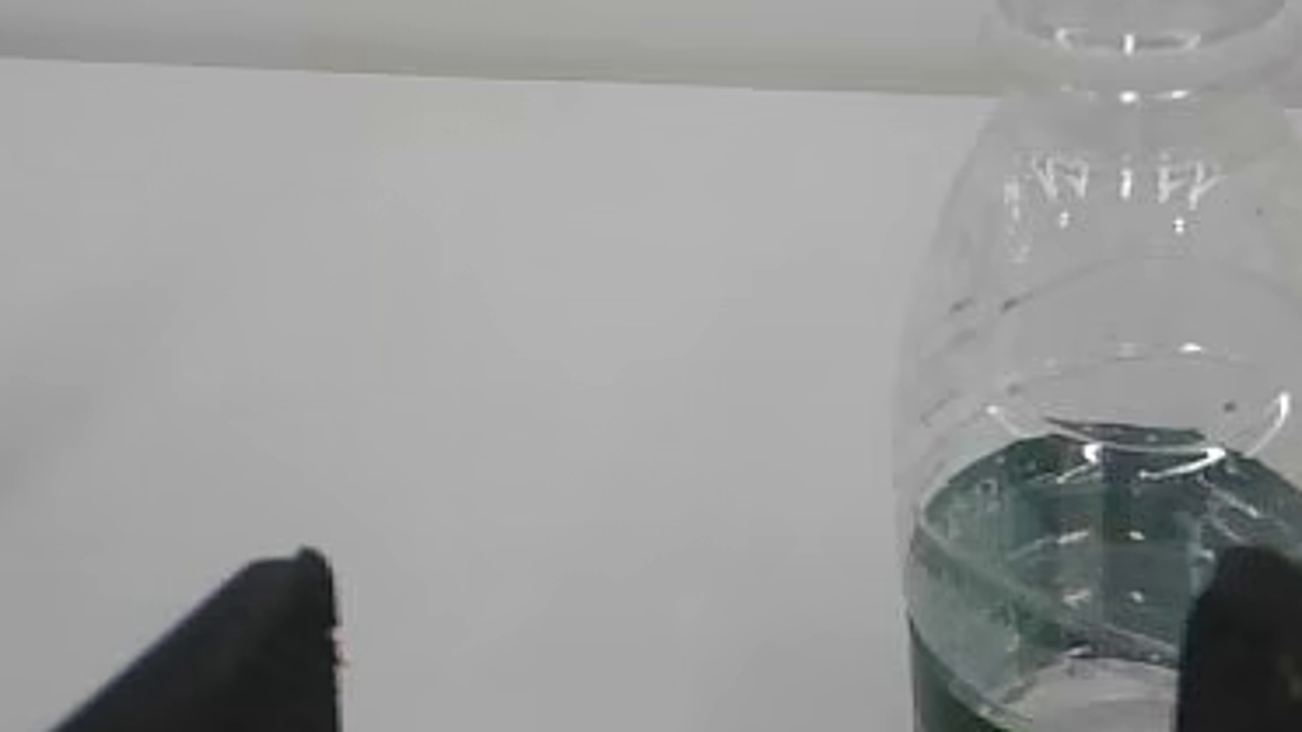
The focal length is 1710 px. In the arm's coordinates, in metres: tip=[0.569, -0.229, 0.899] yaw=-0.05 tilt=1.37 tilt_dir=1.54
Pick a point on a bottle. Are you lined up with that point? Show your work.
Bottle: pixel (1139, 394)
Spot straight below the gripper: below the picture
Offset right in the picture: about 0.042 m
Offset up in the picture: about 0.059 m
Picture right, in the arm's axes = (cos(yaw), sin(yaw)) = (cos(-0.05), sin(-0.05)) = (0.999, -0.050)
Picture up, in the arm's axes = (-sin(yaw), cos(yaw)) = (0.050, 0.999)
Move = offset right * picture right + offset up * picture up = 0.042 * (0.999, -0.050) + 0.059 * (0.050, 0.999) = (0.045, 0.057) m
New position = tip + move = (0.569, -0.229) + (0.045, 0.057) = (0.614, -0.172) m
Length of the move = sqrt(0.045^2 + 0.057^2) = 0.073 m
Lined up (within 0.02 m)? 0.073 >= 0.02, so no
